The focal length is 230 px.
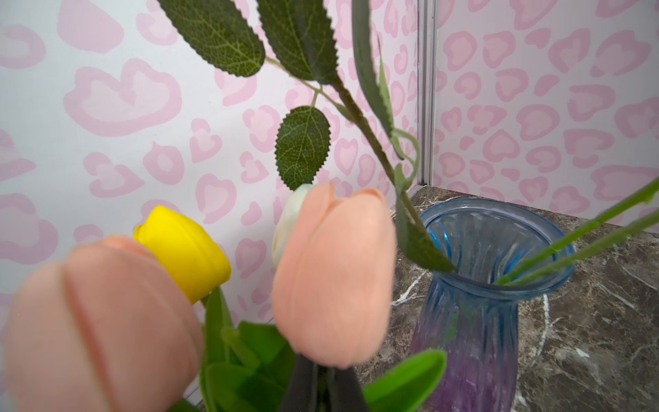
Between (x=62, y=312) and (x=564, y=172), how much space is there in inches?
28.86

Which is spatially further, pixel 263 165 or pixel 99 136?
pixel 263 165

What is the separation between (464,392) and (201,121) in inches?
15.96

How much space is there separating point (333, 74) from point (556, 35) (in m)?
0.589

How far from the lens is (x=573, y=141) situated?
1.524 ft

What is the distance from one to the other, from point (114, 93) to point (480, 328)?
0.403m

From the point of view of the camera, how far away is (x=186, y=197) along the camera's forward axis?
0.303 metres

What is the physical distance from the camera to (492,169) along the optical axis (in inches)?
23.21

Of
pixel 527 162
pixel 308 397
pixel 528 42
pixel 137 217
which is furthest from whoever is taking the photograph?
pixel 527 162

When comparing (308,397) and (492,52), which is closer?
(308,397)

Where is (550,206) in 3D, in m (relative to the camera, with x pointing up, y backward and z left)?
(-0.002, -0.538, -0.535)

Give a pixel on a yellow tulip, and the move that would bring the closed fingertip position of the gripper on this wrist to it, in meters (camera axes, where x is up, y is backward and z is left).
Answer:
(185, 250), offset (0.033, 0.003, 0.055)

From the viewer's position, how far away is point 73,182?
23.2 centimetres

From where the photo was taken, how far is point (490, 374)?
21.0 centimetres

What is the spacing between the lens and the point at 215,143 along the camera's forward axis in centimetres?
31.2

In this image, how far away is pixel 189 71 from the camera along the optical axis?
0.276 meters

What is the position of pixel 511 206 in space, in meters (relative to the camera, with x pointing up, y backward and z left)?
(-0.001, -0.194, -0.159)

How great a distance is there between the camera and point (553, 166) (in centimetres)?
50.3
